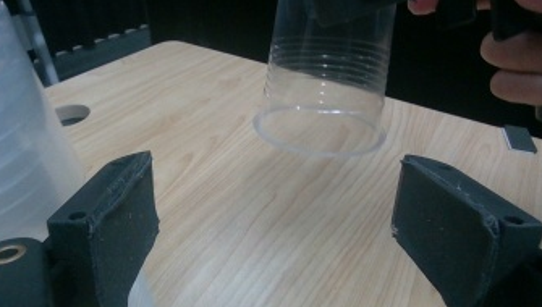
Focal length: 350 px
What's the z-distance of the single cup from the camera? [centimeters] Round it. Say it as you would aloud.
=> sixteen centimetres
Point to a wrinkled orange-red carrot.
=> can't see any wrinkled orange-red carrot
What is the depth separation between the spot at pixel (x=36, y=178) and the spot at pixel (x=515, y=76), the farther of the two? [centimeters] Round it. Say it as you would aloud.
=> ten centimetres
